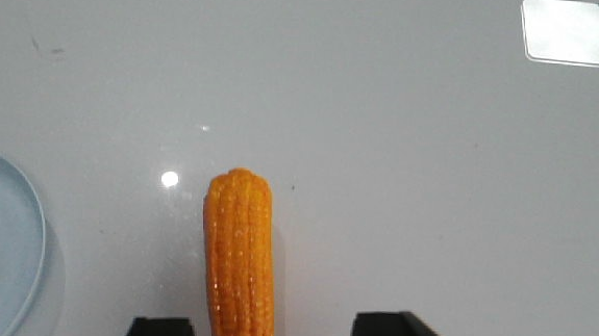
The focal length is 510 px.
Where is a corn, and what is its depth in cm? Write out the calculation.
Position in the image: (239, 200)
Edge pixels: (206, 280), (272, 278)
Span in the image = √((272 - 206)² + (280 - 278)²) = 66 px
Physical span ≈ 4.0 cm
Depth = focal length · physical span / span in the image = 510 · 4.0 / 66 = 30.9 cm
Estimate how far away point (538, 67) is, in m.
0.43
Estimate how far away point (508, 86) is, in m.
0.42
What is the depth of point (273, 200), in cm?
37.5
